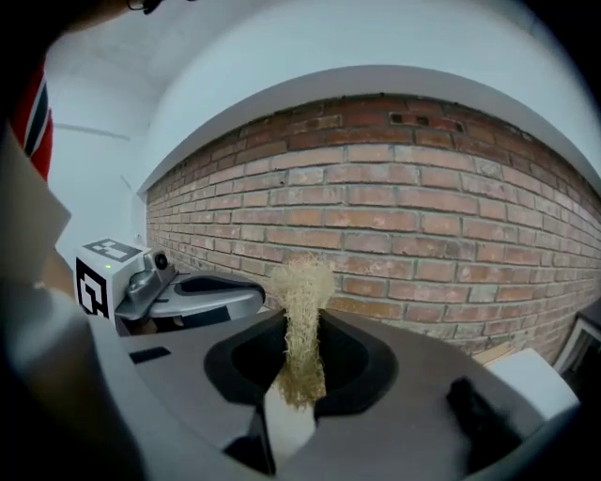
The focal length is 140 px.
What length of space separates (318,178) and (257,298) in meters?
0.351

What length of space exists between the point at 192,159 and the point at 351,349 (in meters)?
1.027

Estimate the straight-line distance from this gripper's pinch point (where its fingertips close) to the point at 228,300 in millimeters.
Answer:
58

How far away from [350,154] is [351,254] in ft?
0.880

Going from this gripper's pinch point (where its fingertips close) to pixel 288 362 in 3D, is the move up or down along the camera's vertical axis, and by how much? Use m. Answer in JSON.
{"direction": "down", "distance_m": 0.033}

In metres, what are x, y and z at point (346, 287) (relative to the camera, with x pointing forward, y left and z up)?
(0.366, -0.119, -0.128)

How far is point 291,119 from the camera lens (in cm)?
39.3

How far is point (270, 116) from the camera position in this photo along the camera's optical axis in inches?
16.58

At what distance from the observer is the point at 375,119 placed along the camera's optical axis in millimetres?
300

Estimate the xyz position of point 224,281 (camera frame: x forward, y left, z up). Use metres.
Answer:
(0.149, 0.091, -0.047)

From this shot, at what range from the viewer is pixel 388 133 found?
0.293 m

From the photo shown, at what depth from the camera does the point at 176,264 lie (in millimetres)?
783

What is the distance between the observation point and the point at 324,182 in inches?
14.64

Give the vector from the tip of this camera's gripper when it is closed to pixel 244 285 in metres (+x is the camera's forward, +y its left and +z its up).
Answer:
(0.032, 0.054, 0.007)

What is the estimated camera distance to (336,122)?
1.119 ft

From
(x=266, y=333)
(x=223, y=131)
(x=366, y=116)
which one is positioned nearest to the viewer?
(x=266, y=333)

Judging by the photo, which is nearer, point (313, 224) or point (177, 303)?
point (177, 303)

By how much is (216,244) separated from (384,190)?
650mm

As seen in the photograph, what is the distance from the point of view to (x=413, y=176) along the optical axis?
0.929 ft

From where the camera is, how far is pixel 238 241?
0.507 m

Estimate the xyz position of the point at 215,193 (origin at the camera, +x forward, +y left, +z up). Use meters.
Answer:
(0.553, 0.387, 0.208)

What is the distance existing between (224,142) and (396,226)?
2.442ft

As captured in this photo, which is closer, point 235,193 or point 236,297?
point 236,297

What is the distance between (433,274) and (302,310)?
38.0cm

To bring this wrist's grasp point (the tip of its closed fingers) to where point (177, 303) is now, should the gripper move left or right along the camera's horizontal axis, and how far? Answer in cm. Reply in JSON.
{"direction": "left", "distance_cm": 9.7}

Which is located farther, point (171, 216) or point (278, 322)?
point (171, 216)

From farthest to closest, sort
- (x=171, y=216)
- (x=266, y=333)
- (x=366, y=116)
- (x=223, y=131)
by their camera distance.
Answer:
1. (x=171, y=216)
2. (x=223, y=131)
3. (x=366, y=116)
4. (x=266, y=333)
